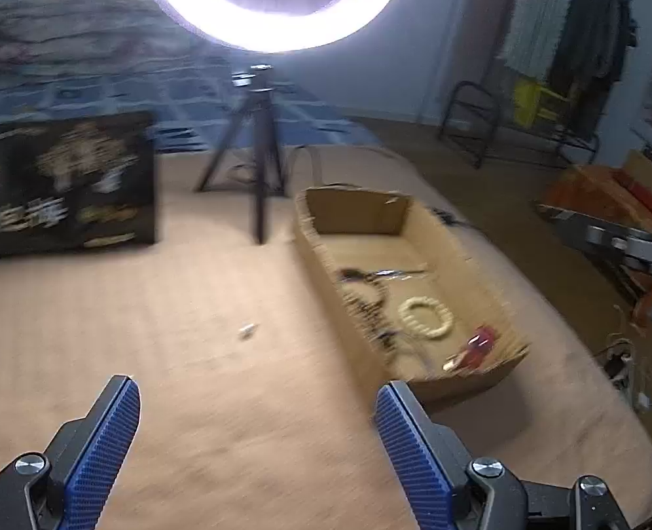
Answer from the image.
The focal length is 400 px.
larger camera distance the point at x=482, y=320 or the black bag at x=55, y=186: The point at x=482, y=320.
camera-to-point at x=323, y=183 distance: 0.619 m.
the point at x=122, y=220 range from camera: 0.376 m.
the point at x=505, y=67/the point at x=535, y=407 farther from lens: The point at x=505, y=67.
